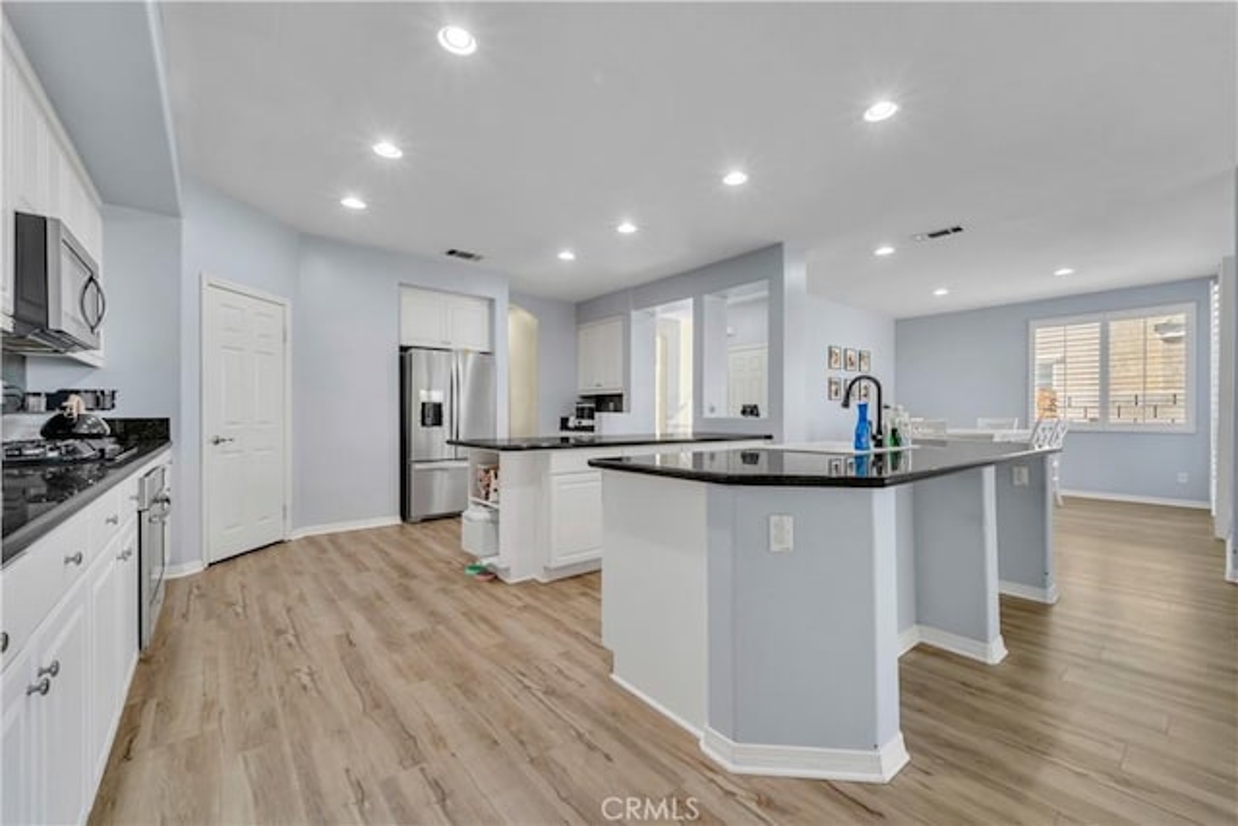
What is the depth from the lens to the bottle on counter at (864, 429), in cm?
238.1
